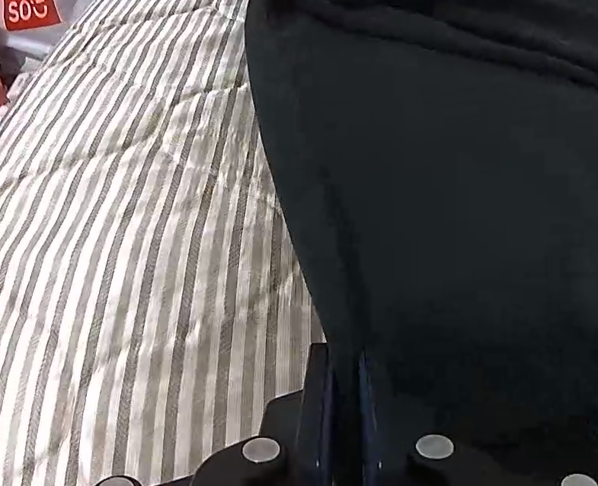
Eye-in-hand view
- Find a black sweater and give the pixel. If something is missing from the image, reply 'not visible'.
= column 540, row 181
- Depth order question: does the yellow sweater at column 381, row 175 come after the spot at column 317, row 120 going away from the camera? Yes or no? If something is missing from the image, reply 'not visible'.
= not visible
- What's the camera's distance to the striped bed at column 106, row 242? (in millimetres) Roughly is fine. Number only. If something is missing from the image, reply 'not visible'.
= 176
